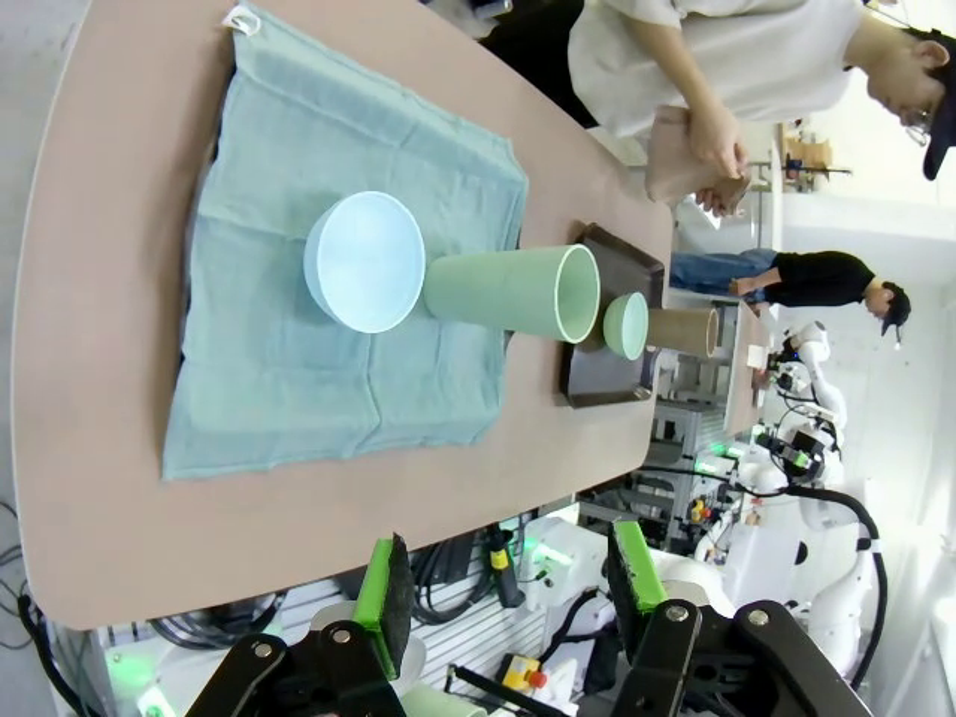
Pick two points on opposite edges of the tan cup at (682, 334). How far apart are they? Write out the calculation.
True span ≈ 7.6 cm
Endpoints: (682, 309), (682, 351)
Span in pixels = 351 − 309 = 42 px
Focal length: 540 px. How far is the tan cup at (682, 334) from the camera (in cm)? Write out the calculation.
Depth = focal length × true span ÷ span in pixels = 540 × 7.6 ÷ 42 = 97.7 cm
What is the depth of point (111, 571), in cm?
32.0
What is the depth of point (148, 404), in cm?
34.2
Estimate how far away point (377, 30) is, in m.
0.468
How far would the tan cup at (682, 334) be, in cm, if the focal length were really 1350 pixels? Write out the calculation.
Depth = focal length × true span ÷ span in pixels = 1350 × 7.6 ÷ 42 = 244.3 cm
